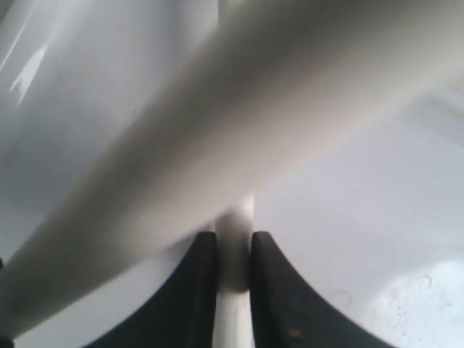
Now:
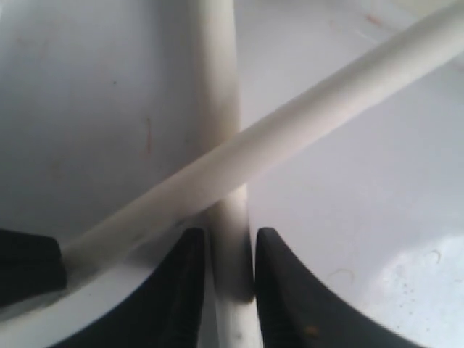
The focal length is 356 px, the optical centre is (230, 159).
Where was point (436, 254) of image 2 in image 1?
[427, 279]
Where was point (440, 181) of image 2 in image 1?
[432, 210]
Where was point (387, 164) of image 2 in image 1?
[383, 192]
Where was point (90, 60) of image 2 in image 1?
[115, 91]
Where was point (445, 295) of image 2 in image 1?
[436, 317]
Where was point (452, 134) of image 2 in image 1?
[443, 167]
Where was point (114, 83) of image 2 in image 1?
[135, 112]
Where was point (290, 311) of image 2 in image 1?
on the gripper
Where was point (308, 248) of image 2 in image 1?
[309, 269]
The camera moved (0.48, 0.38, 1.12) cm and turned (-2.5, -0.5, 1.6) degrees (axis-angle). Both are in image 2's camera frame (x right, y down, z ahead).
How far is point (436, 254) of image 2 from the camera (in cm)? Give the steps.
In image 1: (427, 279)
Lens distortion: small
With the camera's turn undone = (427, 279) rotated by (2.5, 0.5, -1.6) degrees = (431, 257)
Shift in x = 431 - 436 = -5 px, too small to triangulate
Depth by eye: about 14.3 cm
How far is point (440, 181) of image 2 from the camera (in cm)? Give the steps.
In image 1: (432, 210)
Lens distortion: small
With the camera's turn undone = (432, 210) rotated by (2.5, 0.5, -1.6) degrees = (436, 189)
Shift in y = 189 - 181 = 8 px, too small to triangulate
Depth by eye: about 14.3 cm
